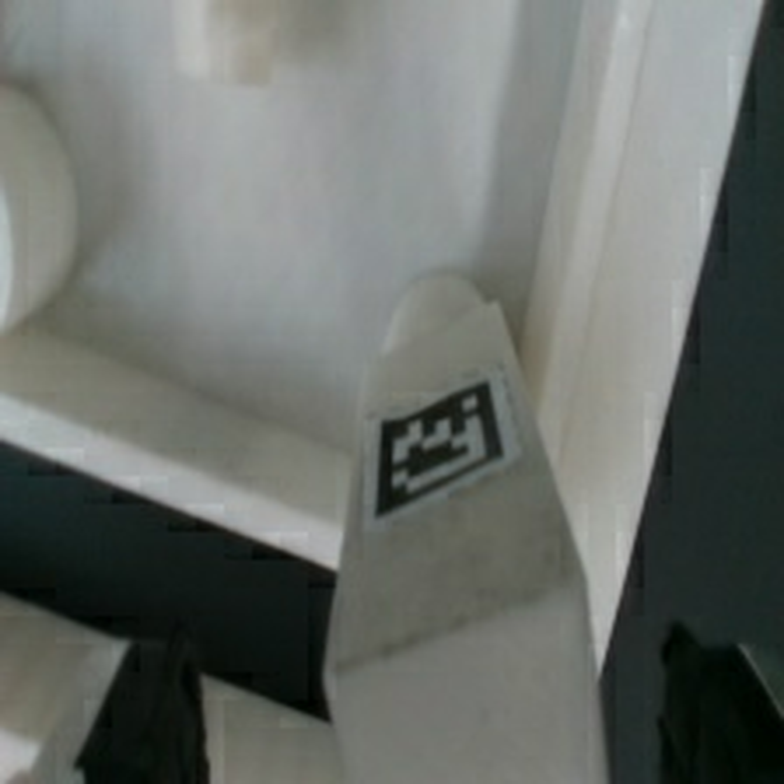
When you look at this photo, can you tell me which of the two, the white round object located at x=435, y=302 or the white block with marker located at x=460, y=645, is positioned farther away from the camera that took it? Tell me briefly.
I'd go with the white round object.
